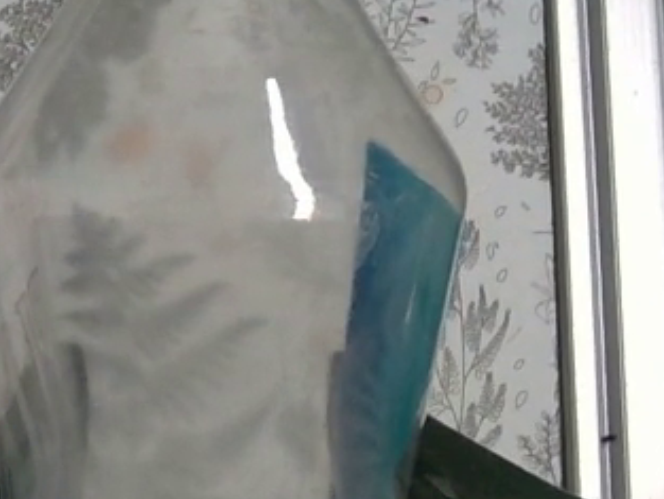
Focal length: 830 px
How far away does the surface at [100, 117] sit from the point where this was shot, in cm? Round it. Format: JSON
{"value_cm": 7}
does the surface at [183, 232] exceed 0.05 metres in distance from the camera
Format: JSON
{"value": true}
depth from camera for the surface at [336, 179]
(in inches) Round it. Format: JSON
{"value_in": 3}
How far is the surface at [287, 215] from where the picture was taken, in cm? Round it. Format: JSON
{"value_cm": 7}
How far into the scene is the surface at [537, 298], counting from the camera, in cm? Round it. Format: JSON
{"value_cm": 34}
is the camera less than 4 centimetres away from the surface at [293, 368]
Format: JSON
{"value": false}
